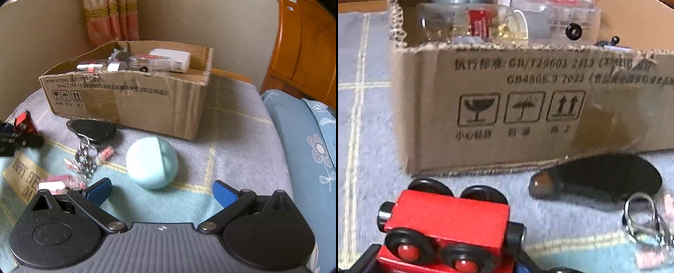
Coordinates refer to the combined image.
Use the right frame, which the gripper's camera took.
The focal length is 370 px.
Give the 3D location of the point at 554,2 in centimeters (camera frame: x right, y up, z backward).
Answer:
(4.4, 11.5, -30.2)

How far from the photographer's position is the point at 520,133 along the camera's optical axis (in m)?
0.20

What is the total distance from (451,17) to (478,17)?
0.058ft

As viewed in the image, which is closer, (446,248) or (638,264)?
(446,248)

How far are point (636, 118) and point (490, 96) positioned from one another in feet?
0.33

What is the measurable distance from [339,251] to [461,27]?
15.6 cm

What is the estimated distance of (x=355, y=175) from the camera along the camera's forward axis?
192 mm

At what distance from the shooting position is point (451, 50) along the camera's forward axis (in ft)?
0.51

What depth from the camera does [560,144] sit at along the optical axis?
8.48 inches

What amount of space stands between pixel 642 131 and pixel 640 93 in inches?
1.26

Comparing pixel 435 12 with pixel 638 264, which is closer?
pixel 638 264

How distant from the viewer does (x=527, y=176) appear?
216mm

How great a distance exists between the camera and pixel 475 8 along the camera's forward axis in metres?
0.24

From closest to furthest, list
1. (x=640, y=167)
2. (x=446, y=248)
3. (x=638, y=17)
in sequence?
(x=446, y=248) < (x=640, y=167) < (x=638, y=17)

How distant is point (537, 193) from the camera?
0.20 metres

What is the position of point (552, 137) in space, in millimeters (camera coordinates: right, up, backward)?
(27, 0, -209)

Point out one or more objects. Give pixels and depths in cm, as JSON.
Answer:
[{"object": "red toy wagon", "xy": [449, 245], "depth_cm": 12.0}]

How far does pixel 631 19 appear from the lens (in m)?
0.38
